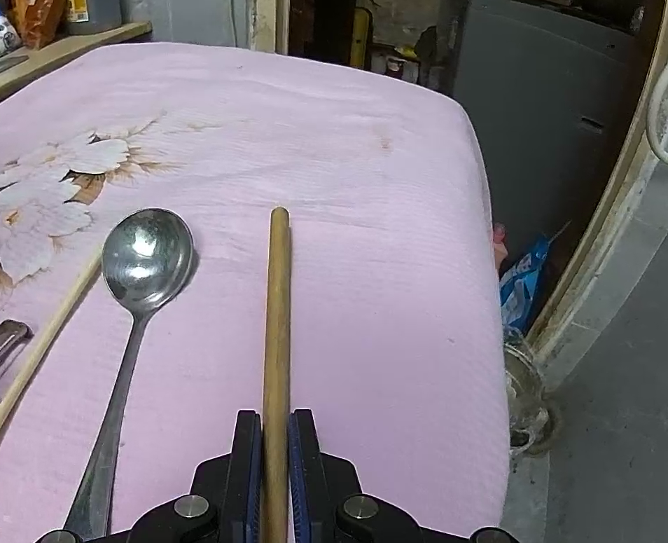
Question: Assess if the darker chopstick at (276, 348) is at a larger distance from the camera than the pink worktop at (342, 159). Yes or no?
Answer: no

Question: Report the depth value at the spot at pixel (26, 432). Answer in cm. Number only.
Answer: 11.5

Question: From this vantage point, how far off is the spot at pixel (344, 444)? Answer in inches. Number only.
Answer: 5.1

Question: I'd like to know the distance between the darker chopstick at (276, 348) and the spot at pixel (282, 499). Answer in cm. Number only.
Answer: 5.4

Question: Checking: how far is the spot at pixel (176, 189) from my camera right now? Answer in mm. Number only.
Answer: 235

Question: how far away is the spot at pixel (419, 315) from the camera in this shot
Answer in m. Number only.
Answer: 0.172

